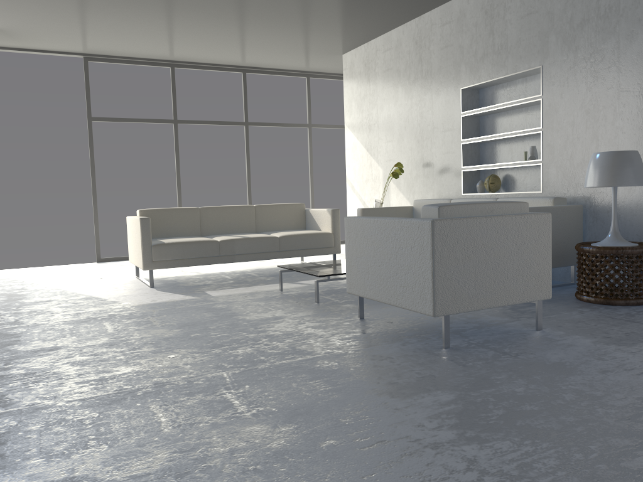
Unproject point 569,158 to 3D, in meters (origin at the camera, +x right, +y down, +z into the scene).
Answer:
(1.85, -0.62, 4.16)

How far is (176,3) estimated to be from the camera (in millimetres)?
5031

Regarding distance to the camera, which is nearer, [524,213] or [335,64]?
[524,213]

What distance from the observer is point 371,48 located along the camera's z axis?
6454 millimetres

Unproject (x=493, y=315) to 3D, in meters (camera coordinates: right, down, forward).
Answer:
(0.98, 0.43, 3.18)

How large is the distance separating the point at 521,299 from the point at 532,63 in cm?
249

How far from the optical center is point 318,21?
5687mm

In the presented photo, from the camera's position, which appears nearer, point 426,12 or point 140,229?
point 140,229

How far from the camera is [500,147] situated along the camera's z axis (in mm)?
5058

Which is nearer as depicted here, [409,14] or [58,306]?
[58,306]

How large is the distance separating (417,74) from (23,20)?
12.8ft

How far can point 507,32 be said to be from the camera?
4612 millimetres

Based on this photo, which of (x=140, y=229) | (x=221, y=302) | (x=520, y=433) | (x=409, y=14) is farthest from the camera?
(x=409, y=14)

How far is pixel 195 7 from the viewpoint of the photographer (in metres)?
5.16

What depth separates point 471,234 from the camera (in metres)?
2.55

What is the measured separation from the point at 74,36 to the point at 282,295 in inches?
155

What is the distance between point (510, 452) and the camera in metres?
1.51

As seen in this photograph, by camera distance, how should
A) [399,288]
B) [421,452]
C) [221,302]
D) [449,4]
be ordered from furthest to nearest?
[449,4], [221,302], [399,288], [421,452]

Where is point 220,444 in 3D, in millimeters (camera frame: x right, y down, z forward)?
(-294, 592, 1624)

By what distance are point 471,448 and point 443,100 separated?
14.4ft

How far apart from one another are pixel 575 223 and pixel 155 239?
11.5 feet

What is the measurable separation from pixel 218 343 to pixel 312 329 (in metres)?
0.52

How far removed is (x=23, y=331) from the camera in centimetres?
318
